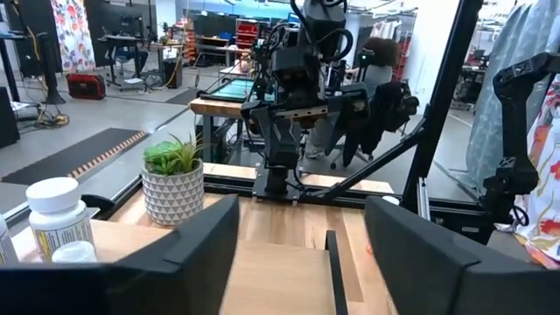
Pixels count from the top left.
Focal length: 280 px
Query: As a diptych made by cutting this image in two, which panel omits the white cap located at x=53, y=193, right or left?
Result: right
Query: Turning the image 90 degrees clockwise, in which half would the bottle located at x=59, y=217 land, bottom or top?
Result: top
